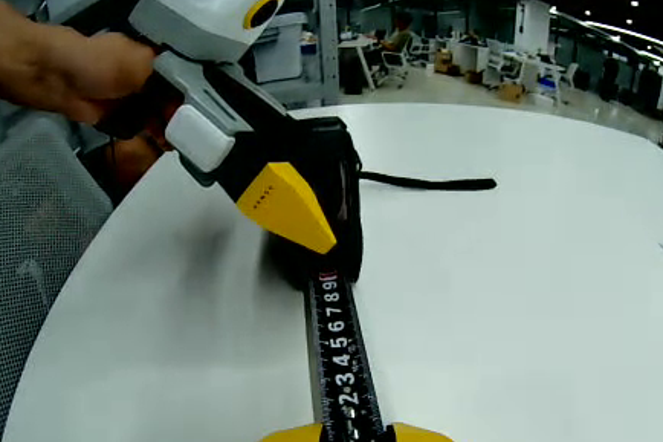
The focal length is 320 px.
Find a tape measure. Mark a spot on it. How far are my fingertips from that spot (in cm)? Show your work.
Where the fingertips would meet: pixel (368, 413), depth ≈ 12.5 cm
Tape measure: pixel (352, 422), depth ≈ 11.3 cm
Ahead = object depth − fingertip depth = 11.3 − 12.5 = -1.2 cm
Right of the fingertips ≈ -0.7 cm
Down from the fingertips ≈ -0.2 cm
Distance = √(ahead² + right² + down²) = √((-1.2)² + (-0.7)² + (-0.2)²) = 1.4 cm
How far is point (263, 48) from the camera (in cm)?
90.6
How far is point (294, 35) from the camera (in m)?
0.917
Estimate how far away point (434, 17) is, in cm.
440.8
